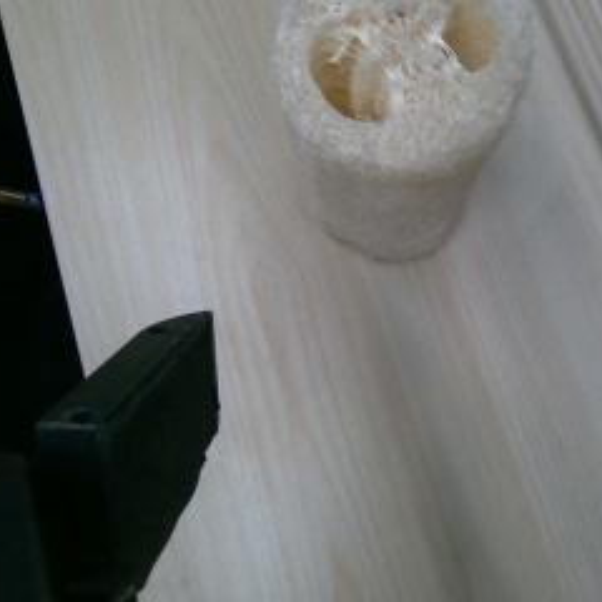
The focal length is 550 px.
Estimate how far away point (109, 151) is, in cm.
21.0
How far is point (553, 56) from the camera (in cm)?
21.0
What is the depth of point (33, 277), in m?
0.313
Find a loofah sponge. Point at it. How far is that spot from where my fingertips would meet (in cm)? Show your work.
Where the fingertips would meet: at (413, 332), depth ~ 11.2 cm
Loofah sponge: at (402, 71), depth ~ 12.6 cm
Forward = object depth - fingertip depth = 12.6 - 11.2 = 1.4 cm
Right of the fingertips ~ -0.1 cm
Down from the fingertips ~ -6.0 cm
Total distance = sqrt(forward**2 + right**2 + down**2) = sqrt(1.4**2 + (-0.1)**2 + (-6.0)**2) = 6.2 cm
